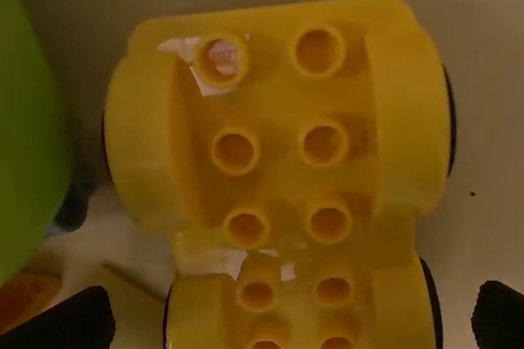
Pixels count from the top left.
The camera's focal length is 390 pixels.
If you want to line up with the green block at 11,133, is it a left or a right move?
left

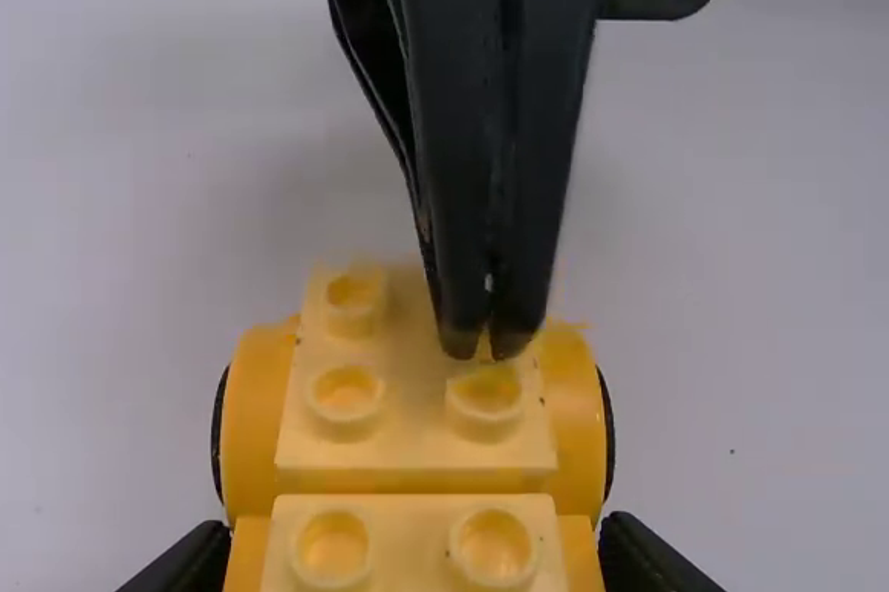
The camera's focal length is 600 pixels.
If you want to line up with the wheels at 609,429, is it a left or a right move?
right

